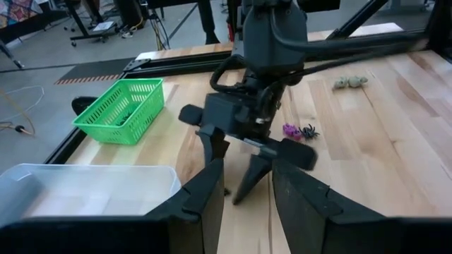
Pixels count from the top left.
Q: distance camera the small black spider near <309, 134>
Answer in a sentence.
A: The distance between the lens and the small black spider near <309, 134> is 35.9cm.
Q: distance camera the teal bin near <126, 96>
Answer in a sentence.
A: The distance between the lens and the teal bin near <126, 96> is 50.8cm.
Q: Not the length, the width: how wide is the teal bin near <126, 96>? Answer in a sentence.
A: The teal bin near <126, 96> has a width of 16.5cm.
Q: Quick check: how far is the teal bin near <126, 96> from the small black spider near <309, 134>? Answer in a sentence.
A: Measured in 3D, the distance from the teal bin near <126, 96> to the small black spider near <309, 134> is 39.4cm.
